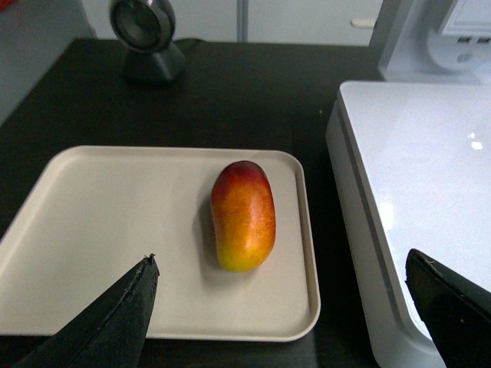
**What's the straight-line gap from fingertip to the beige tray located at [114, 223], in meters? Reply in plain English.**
Straight-line range from the fingertips to the beige tray located at [114, 223]: 0.270 m.

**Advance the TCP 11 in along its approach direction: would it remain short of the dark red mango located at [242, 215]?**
no

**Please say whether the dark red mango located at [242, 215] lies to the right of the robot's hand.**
no

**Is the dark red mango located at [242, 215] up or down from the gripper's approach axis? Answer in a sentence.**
To aim directly at the dark red mango located at [242, 215], the end effector must shift, in its own frame, down.

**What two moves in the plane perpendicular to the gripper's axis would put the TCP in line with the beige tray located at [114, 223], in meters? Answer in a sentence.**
Aligning the claw with the beige tray located at [114, 223] in the tool frame takes 0.152 m to the left and 0.124 m down.

